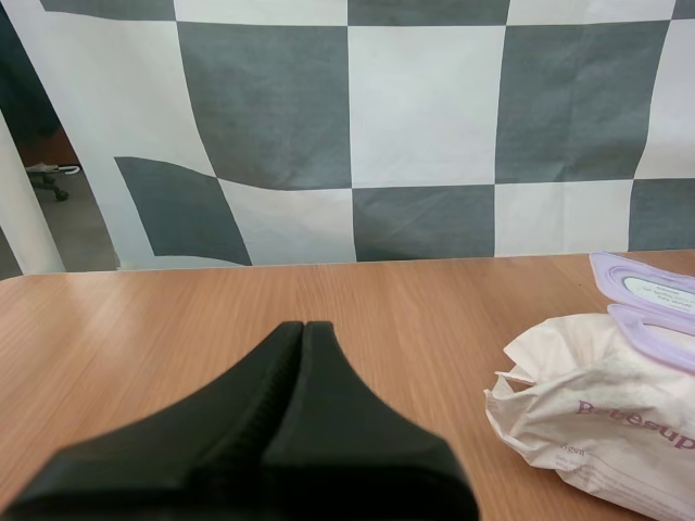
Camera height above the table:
9.0in
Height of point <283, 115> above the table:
5.8in
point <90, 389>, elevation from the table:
0.0in
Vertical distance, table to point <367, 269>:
0.0in
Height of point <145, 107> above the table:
6.3in
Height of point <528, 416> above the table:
2.1in
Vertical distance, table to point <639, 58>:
7.7in
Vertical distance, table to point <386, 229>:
1.2in
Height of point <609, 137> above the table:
4.8in
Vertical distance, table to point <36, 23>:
9.1in
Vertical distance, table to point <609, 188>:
2.7in
